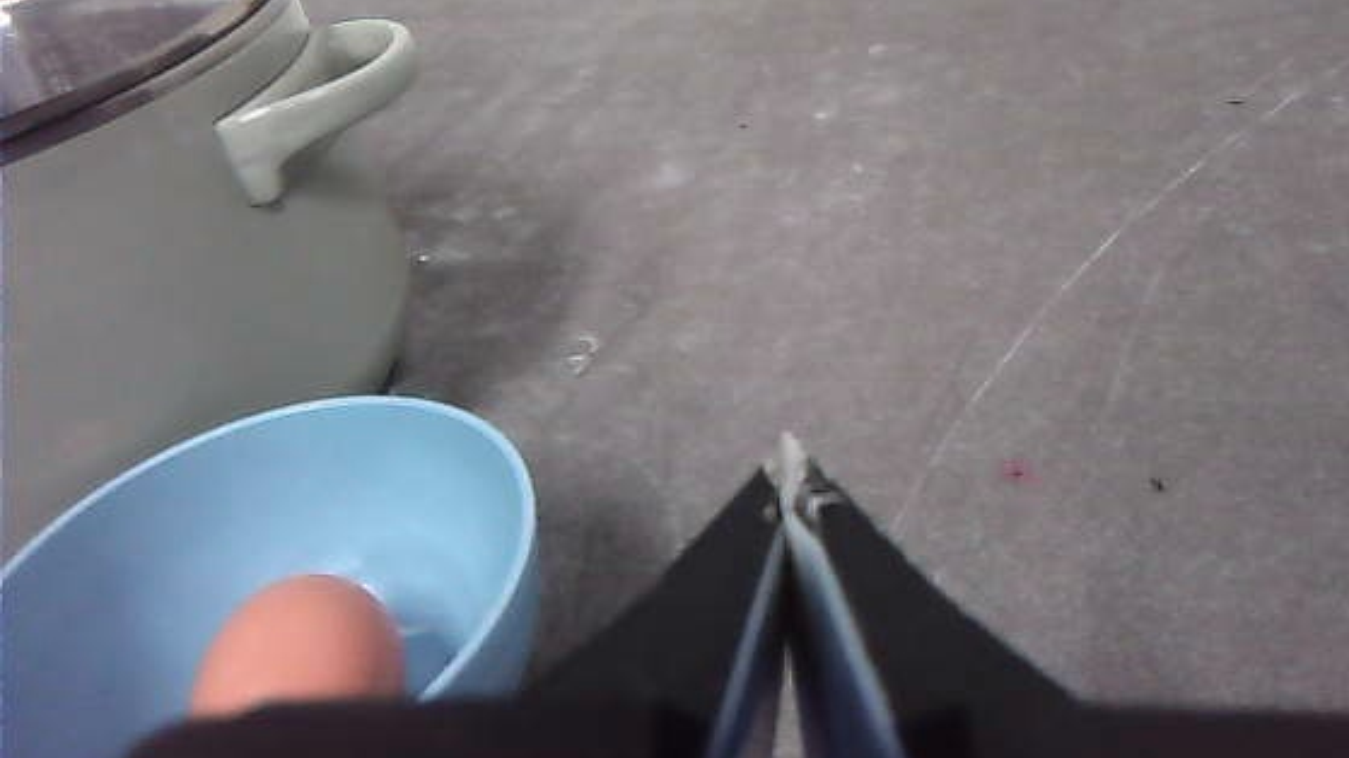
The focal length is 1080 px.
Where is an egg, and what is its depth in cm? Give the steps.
Location: (314, 636)
Opposite edges: (206, 651), (396, 630)
Size in pixels = √((396 − 206)² + (651 − 630)²) = 191 px
Actual size ≈ 4.1 cm
Distance from the camera = focal length × actual size / size in pixels = 1080 × 4.1 / 191 = 23.2 cm
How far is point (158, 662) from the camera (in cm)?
25.8
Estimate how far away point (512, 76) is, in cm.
62.2
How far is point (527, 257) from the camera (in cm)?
44.7
